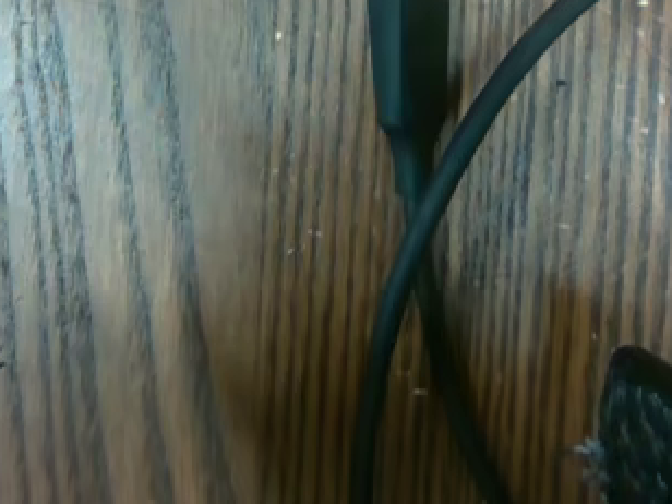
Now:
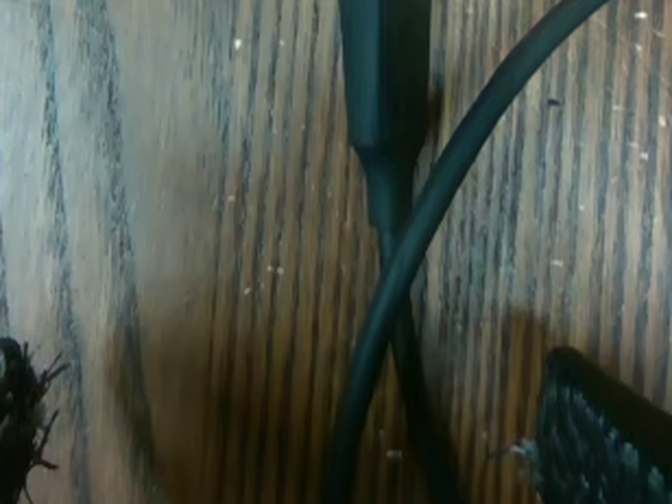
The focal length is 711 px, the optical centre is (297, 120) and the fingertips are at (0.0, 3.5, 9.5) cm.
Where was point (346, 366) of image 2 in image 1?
[375, 317]
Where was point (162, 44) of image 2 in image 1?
[213, 37]
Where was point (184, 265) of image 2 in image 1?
[236, 228]
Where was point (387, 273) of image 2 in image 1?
[411, 236]
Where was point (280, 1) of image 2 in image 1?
out of view
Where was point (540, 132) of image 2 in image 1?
[549, 109]
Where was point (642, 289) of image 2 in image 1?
[642, 249]
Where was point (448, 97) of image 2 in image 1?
[466, 79]
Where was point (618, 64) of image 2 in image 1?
[621, 47]
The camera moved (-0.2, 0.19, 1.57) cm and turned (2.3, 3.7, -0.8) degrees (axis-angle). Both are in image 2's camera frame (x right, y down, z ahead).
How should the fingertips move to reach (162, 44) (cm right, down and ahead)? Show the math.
Same point in image 1: (213, 37)
Lens distortion: small
With the camera's turn undone = (213, 37) rotated by (-2.3, -3.7, 0.8) degrees = (167, 64)
Parallax in y = 64 − 44 = 20 px
Pixels from centre = 64 − 120 = -56 px
Depth = (focal length × move down − pixels from centre × move ahead) / parallax = (711 × 0.19 − (-56) × 1.57) / 20 = (135.09 − (-87.92)) / 20 = 223.01 / 20 = 11.2 cm
Right of the camera = (x − centre x) × depth / focal length = (162 − 297) × 11.2 / 711 = -2.1 cm
Down from the camera = (y − centre y) × depth / focal length = (44 − 120) × 11.2 / 711 = -1.2 cm
Offset = (right, down, depth) − fingertips = (-2.1, -1.2, 11.2) − (0.0, 3.5, 9.5) = (-2.1, -4.7, 1.7) cm
Between the fingers? no
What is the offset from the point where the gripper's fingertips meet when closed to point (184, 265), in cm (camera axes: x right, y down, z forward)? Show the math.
Same point in image 1: (236, 228)
Lens distortion: small
With the camera's turn undone = (236, 228) rotated by (-2.3, -3.7, 0.8) degrees = (187, 257)
Parallax in y = 257 − 265 = -8 px, too small to triangulate
Depth ≈ 11.3 cm
Right of the camera = (x − centre x) × depth / focal length = (184 − 297) × 11.3 / 711 = -1.8 cm
Down from the camera = (y − centre y) × depth / focal length = (265 − 120) × 11.3 / 711 = 2.3 cm
Offset = (right, down, depth) − fingertips = (-1.8, 2.3, 11.3) − (0.0, 3.5, 9.5) = (-1.8, -1.2, 1.8) cm
Between the fingers? no
